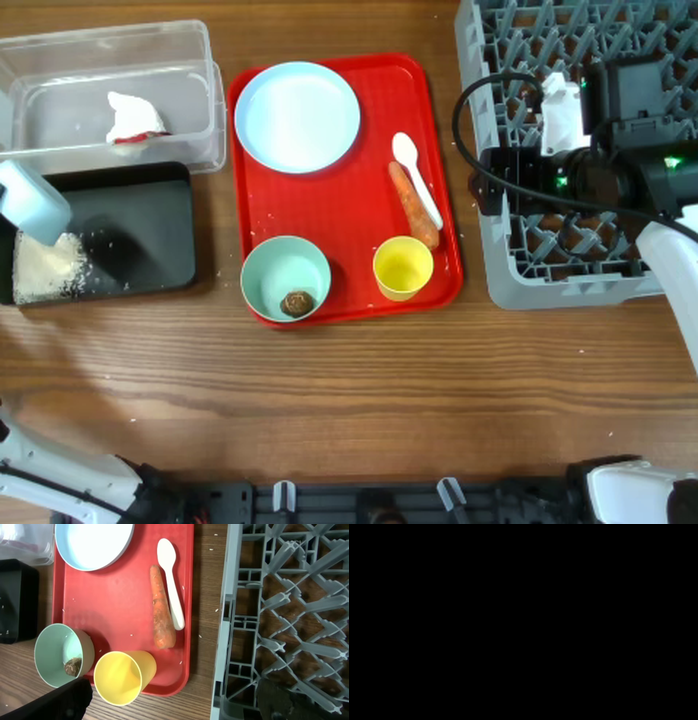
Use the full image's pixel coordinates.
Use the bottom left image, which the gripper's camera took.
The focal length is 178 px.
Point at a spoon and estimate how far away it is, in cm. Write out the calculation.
Location: (170, 578)
Opposite edges: (164, 538), (176, 630)
Size in pixels = √((176 − 164)² + (630 − 538)²) = 93 px
Real size ≈ 15.9 cm
Distance = focal length × real size ÷ size in pixels = 178 × 15.9 ÷ 93 = 30.4 cm
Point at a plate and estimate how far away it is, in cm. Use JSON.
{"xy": [93, 543], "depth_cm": 35.8}
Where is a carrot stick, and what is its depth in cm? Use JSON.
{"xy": [162, 612], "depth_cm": 28.3}
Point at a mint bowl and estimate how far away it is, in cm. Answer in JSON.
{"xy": [57, 655], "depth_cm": 37.0}
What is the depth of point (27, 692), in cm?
41.3
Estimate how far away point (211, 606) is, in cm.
29.1
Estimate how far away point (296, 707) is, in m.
0.065
